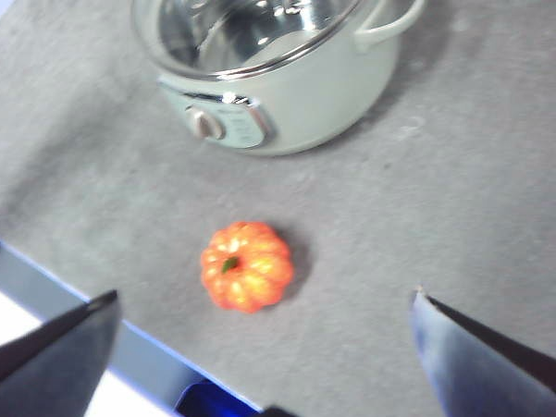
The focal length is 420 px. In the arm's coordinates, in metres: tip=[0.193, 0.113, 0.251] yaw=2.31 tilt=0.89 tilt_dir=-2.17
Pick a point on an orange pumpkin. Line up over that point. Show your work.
Orange pumpkin: at (246, 263)
Spot straight below the gripper: (344, 387)
Gap right in the image ≈ -0.070 m
Gap up in the image ≈ 0.095 m
Image right, in the arm's axes = (cos(yaw), sin(yaw)) = (cos(2.31), sin(2.31)) = (-0.674, 0.739)
Image up, in the arm's axes = (-sin(yaw), cos(yaw)) = (-0.739, -0.674)
Move = gap right * image right + gap up * image up = -0.070 * (-0.674, 0.739) + 0.095 * (-0.739, -0.674) = (-0.023, -0.116) m
Target = tip + move = (0.193, 0.113) + (-0.023, -0.116) = (0.170, -0.003) m
Distance to move = sqrt((-0.023)^2 + (-0.116)^2) = 0.118 m
Lined up before the move (within 0.02 m)? 0.118 >= 0.02, so no
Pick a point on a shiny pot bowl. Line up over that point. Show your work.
Shiny pot bowl: at (269, 78)
Spot straight below the gripper: (344, 387)
Gap right in the image ≈ -0.027 m
Gap up in the image ≈ 0.212 m
Image right, in the arm's axes = (cos(yaw), sin(yaw)) = (cos(2.31), sin(2.31)) = (-0.674, 0.739)
Image up, in the arm's axes = (-sin(yaw), cos(yaw)) = (-0.739, -0.674)
Move = gap right * image right + gap up * image up = -0.027 * (-0.674, 0.739) + 0.212 * (-0.739, -0.674) = (-0.138, -0.163) m
Target = tip + move = (0.193, 0.113) + (-0.138, -0.163) = (0.055, -0.050) m
Distance to move = sqrt((-0.138)^2 + (-0.163)^2) = 0.214 m
Lined up before the move (within 0.02 m)? 0.214 >= 0.02, so no
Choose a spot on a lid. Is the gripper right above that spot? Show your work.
Lid: at (199, 39)
Spot straight below the gripper: (344, 387)
Gap right in the image ≈ -0.128 m
Gap up in the image ≈ 0.366 m
Image right, in the arm's axes = (cos(yaw), sin(yaw)) = (cos(2.31), sin(2.31)) = (-0.674, 0.739)
Image up, in the arm's axes = (-sin(yaw), cos(yaw)) = (-0.739, -0.674)
Move = gap right * image right + gap up * image up = -0.128 * (-0.674, 0.739) + 0.366 * (-0.739, -0.674) = (-0.184, -0.341) m
Target = tip + move = (0.193, 0.113) + (-0.184, -0.341) = (0.009, -0.228) m
Distance to move = sqrt((-0.184)^2 + (-0.341)^2) = 0.387 m
Lined up (within 0.02 m)? 0.387 >= 0.02, so no
